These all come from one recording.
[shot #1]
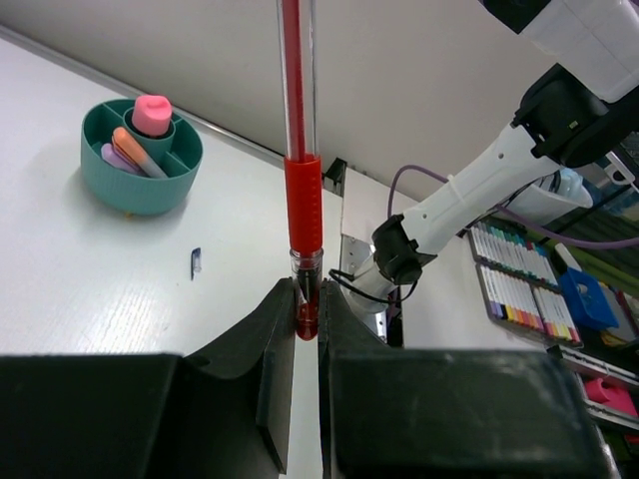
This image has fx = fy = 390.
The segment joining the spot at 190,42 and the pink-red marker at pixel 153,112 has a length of 29.9 centimeters.
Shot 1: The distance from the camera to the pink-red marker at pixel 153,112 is 46.5 centimeters.
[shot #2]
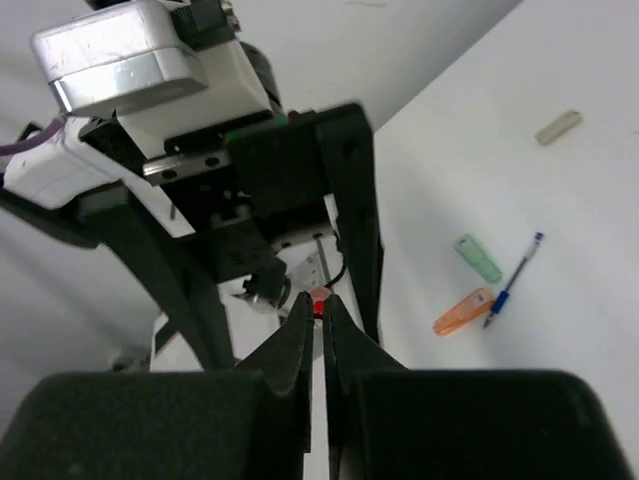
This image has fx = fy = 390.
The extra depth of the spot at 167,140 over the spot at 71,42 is 5.1 centimeters.
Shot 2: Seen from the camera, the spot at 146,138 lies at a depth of 15.9 centimeters.
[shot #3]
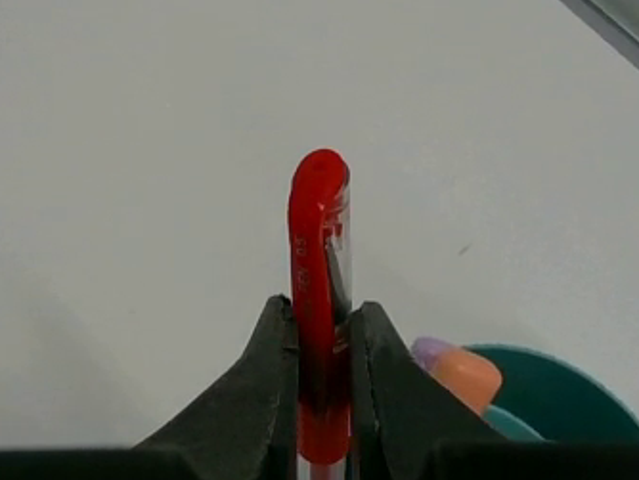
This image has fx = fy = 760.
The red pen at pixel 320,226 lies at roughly 11.8 centimeters from the camera.
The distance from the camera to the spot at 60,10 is 45.0 centimeters.
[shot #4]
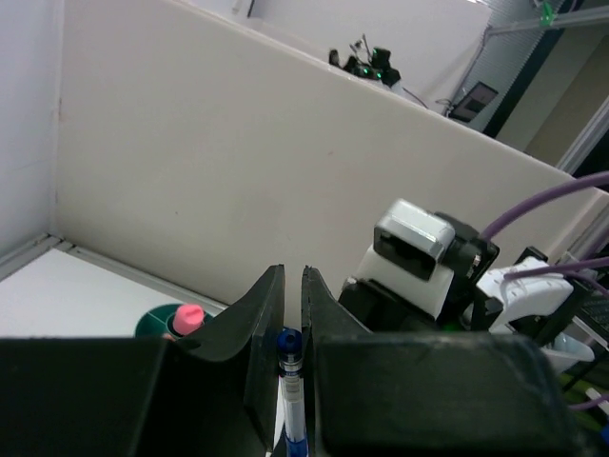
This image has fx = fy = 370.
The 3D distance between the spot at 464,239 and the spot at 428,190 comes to 54.3 centimeters.
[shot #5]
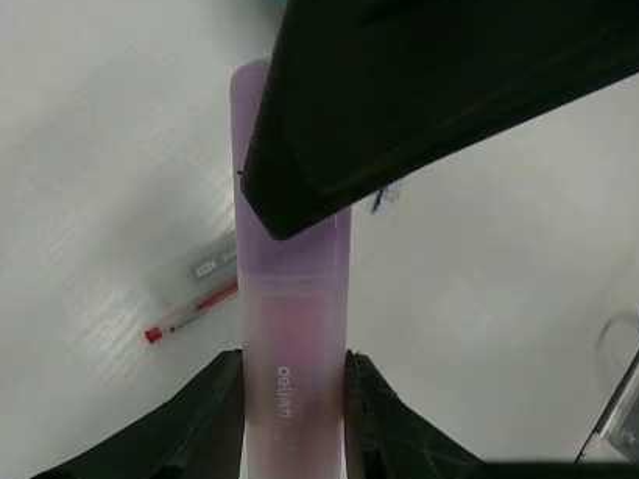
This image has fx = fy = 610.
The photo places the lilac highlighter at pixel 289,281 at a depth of 12.6 centimeters.
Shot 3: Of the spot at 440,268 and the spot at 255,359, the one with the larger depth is the spot at 440,268.
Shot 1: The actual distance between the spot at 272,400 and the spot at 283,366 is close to 2.1 centimeters.
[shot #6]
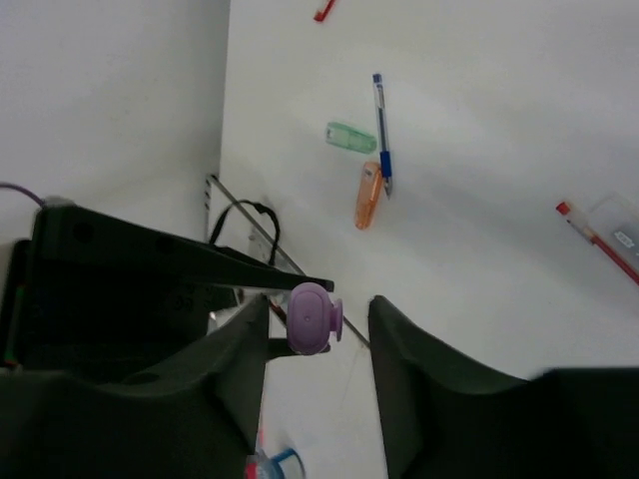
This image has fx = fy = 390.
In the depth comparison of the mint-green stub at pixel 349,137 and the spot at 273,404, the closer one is the mint-green stub at pixel 349,137.
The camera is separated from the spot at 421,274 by 43.2 centimeters.
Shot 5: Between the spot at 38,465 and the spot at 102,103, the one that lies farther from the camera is the spot at 102,103.
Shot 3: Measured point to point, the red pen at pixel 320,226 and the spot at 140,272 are 28.7 centimeters apart.
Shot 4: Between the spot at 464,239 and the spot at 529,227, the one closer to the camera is the spot at 464,239.
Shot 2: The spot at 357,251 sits 18.0 centimeters from the camera.
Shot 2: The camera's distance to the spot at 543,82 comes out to 57.2 centimeters.
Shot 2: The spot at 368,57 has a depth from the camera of 78.0 centimeters.
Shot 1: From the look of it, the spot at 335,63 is 69.8 centimeters from the camera.
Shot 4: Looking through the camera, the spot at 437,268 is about 21.9 centimeters away.
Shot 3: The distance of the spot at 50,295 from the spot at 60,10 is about 18.2 centimeters.
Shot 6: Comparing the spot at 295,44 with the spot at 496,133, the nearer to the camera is the spot at 496,133.
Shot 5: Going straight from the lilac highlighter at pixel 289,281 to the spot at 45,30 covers 31.8 centimeters.
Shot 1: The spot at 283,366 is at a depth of 9.2 centimeters.
